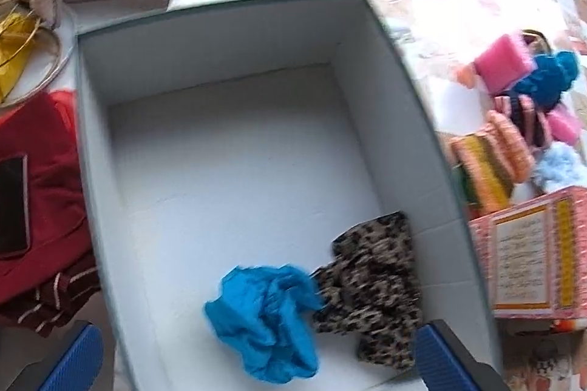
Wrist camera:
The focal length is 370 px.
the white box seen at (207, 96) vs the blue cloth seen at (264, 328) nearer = blue cloth
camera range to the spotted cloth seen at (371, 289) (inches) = 9.4
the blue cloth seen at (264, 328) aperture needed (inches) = 2.5
